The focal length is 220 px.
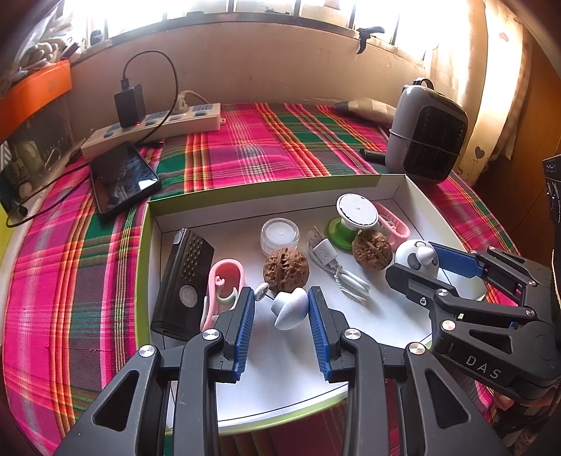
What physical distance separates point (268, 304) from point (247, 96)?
0.451 m

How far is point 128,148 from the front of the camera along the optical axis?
0.230m

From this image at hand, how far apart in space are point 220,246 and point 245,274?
0.099 feet

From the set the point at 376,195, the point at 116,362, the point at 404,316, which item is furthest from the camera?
the point at 376,195

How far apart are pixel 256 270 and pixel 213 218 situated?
2.14 inches

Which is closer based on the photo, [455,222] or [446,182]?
[455,222]

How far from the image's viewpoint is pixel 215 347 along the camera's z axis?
7.2 centimetres

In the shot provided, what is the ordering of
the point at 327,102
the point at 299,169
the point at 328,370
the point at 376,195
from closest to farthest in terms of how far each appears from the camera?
1. the point at 328,370
2. the point at 376,195
3. the point at 299,169
4. the point at 327,102

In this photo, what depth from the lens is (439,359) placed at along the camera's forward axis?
2.62 inches

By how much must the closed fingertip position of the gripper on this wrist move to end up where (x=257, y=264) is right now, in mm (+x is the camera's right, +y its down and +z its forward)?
(-16, -16, 21)

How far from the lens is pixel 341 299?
0.141 m

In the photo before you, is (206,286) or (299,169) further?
(299,169)

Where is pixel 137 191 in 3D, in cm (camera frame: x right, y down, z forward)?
(-14.2, -4.7, 17.8)

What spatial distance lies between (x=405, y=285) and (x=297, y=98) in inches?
18.87

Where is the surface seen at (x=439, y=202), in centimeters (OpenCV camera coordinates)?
(22.1, -5.0, 23.8)

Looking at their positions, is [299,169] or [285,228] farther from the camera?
[299,169]

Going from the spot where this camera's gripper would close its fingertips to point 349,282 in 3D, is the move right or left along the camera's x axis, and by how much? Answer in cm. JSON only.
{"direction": "right", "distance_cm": 4.7}

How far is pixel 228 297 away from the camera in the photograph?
119 millimetres

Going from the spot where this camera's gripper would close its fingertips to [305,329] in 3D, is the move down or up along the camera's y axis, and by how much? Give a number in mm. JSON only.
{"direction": "down", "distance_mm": 22}

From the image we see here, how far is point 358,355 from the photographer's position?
2.59 inches

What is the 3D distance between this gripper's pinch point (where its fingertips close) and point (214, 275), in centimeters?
4.2

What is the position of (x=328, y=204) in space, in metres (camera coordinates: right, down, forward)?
(0.043, -0.031, 0.192)

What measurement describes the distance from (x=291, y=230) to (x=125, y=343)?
0.461ft

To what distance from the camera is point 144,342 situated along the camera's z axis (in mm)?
83

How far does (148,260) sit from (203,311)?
0.050 m

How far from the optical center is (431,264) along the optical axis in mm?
132

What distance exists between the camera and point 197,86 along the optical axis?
349 mm
